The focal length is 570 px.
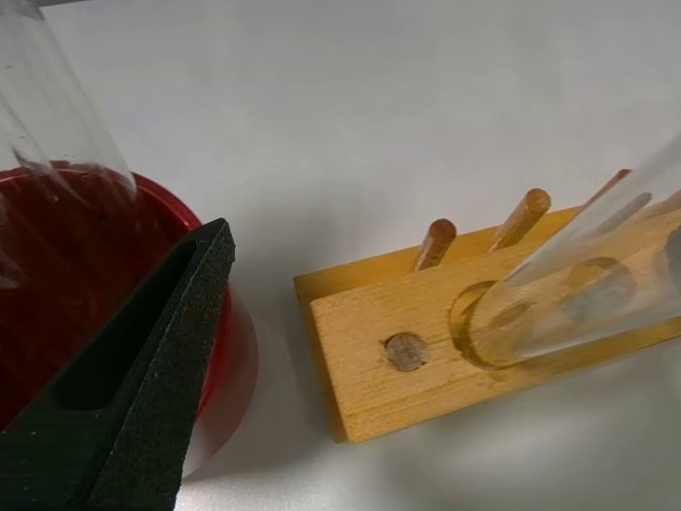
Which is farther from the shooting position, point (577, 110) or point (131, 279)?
point (577, 110)

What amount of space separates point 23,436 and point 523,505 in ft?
0.589

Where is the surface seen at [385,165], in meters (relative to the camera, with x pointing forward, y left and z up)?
(0.245, -0.020, 0.039)

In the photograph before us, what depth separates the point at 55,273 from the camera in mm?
146

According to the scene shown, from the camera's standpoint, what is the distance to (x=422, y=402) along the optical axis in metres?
0.129

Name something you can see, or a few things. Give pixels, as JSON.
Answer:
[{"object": "yellow tube", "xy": [677, 234]}]

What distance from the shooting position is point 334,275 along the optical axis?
0.213 metres

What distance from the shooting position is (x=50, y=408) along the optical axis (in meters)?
0.078

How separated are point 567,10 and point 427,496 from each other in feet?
0.783

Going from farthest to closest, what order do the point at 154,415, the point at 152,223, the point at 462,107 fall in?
the point at 462,107, the point at 152,223, the point at 154,415

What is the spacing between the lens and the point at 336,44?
0.266 meters

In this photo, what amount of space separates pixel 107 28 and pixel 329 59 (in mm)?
101

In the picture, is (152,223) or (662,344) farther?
(662,344)

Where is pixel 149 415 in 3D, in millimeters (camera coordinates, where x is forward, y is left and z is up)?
(84, 27, -23)

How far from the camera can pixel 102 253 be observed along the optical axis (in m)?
0.149

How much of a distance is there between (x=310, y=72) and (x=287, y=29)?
0.026 metres

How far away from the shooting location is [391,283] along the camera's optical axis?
5.38 inches

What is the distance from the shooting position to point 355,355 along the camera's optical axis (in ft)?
0.431
